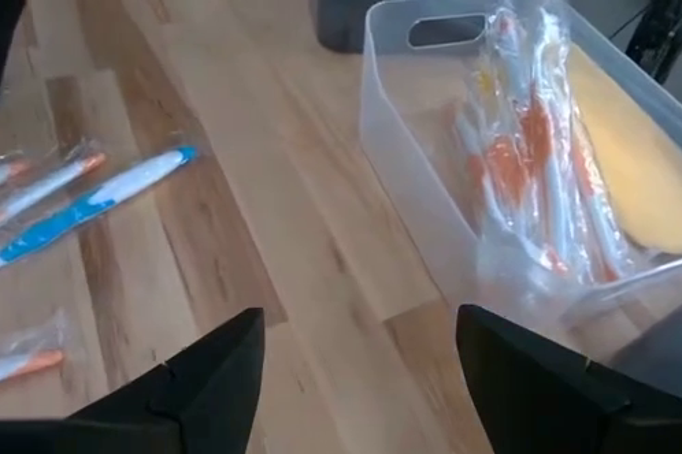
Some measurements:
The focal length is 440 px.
Guess how far the loose toothbrushes at column 41, row 235 is from the lens.

Depth: 23.2 cm.

Which side would I find the loose toothbrushes at column 41, row 235 on relative to my fingers, left or right?

From what I can see, left.

